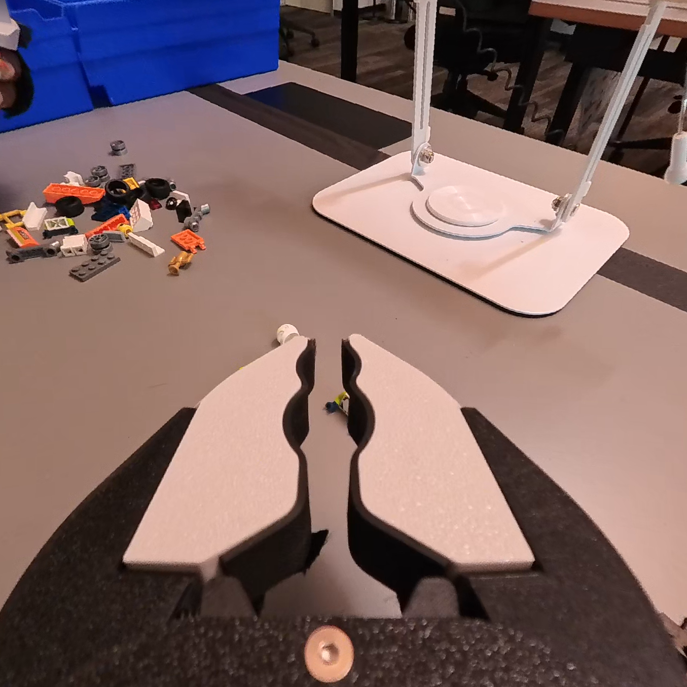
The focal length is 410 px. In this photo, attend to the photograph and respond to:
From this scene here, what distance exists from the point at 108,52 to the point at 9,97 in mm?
285

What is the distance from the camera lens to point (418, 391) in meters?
0.101

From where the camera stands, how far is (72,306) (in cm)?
27.1

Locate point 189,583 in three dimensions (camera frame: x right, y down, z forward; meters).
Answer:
(-0.023, 0.036, 0.058)

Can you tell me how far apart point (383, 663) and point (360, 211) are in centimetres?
34.5

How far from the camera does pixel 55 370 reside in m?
0.231

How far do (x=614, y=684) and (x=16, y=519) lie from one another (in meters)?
0.219

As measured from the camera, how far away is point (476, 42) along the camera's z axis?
61.61 inches

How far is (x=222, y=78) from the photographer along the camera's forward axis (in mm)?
617

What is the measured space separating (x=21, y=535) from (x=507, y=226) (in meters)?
0.361

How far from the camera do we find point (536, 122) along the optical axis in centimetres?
244.4

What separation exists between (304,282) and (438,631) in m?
0.259

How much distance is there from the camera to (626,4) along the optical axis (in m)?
1.292

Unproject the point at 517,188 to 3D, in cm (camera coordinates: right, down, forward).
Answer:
(15.6, -13.8, 38.8)

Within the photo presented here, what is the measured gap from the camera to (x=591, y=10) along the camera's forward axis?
4.121 feet

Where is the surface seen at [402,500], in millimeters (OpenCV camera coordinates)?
(10, 29, 72)

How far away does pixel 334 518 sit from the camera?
176 mm
